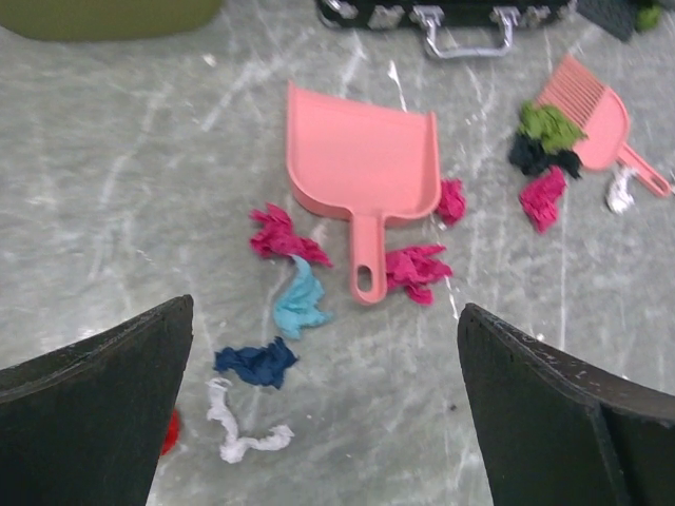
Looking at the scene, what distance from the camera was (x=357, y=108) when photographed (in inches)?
16.96

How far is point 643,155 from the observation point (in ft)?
1.741

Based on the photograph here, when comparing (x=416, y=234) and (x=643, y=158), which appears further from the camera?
(x=643, y=158)

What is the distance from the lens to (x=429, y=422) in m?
0.381

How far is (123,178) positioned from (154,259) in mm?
69

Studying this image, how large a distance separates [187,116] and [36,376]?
33.8 centimetres

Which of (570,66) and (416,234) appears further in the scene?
(570,66)

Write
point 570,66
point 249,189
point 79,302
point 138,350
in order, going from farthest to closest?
point 570,66
point 249,189
point 79,302
point 138,350

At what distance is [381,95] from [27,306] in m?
0.346

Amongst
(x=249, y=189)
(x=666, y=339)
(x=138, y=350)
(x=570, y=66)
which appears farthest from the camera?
(x=570, y=66)

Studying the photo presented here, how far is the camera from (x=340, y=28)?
1.471 ft

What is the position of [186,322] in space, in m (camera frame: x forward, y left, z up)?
(0.146, 0.048, -0.022)

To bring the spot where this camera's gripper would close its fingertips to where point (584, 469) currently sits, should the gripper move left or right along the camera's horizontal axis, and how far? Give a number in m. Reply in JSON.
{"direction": "right", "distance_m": 0.043}

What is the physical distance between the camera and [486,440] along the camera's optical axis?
11.6 cm

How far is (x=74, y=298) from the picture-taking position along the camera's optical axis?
32.8 cm

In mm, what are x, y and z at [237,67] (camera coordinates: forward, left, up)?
(407, 89, 165)

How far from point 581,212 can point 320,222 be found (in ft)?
0.953

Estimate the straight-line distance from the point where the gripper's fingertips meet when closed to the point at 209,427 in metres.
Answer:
0.232

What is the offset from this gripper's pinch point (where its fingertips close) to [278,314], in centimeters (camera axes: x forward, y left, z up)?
(20.0, 4.0, -2.9)

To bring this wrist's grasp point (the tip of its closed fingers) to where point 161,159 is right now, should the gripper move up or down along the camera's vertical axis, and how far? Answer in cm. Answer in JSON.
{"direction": "up", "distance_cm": 9.4}

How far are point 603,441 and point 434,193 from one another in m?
0.352

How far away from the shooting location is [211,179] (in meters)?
0.377

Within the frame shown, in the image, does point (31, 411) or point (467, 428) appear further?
point (467, 428)

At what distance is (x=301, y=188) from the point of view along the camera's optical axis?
367mm

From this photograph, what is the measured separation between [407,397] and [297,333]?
4.44 inches

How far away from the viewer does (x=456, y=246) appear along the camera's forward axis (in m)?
0.428

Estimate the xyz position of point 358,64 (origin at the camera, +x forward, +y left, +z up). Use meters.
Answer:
(0.445, -0.020, 0.184)
